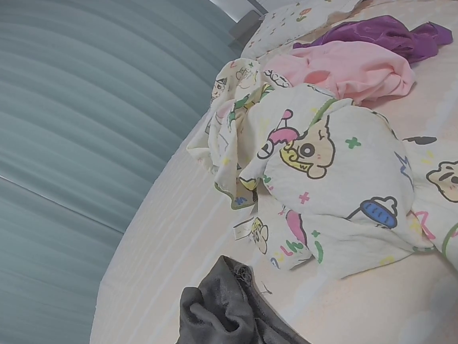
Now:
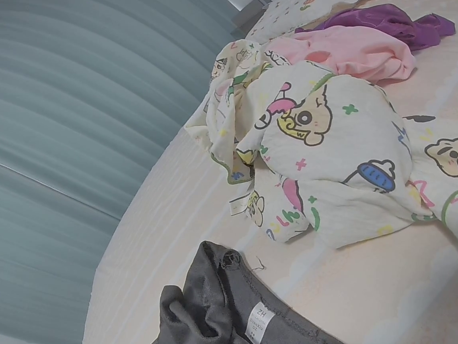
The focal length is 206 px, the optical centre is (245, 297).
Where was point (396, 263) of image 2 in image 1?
[397, 293]
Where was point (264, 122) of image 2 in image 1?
[266, 152]
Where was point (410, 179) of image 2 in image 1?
[411, 210]
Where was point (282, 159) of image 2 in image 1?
[285, 191]
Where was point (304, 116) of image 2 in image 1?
[307, 149]
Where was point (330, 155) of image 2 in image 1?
[333, 190]
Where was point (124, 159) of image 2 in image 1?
[126, 172]
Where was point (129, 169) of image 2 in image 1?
[131, 182]
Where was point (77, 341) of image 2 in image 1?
out of view
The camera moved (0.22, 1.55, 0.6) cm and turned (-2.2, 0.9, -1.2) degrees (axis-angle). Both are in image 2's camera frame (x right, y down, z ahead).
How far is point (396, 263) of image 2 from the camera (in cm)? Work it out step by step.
Match in image 1: (397, 293)
Lens distortion: too large to triangulate
Depth: about 10.7 cm
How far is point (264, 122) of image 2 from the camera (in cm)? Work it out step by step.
Match in image 1: (266, 152)
Lens distortion: too large to triangulate
Depth: about 12.0 cm
